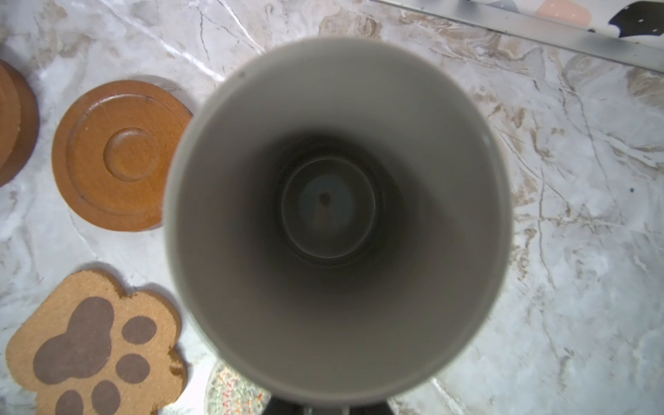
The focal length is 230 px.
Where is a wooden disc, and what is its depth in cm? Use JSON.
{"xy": [121, 128], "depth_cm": 18.0}
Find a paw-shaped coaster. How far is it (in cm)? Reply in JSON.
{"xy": [91, 352], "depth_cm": 17.2}
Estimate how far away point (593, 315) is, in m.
0.203
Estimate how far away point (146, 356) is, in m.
0.174
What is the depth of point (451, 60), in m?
0.208
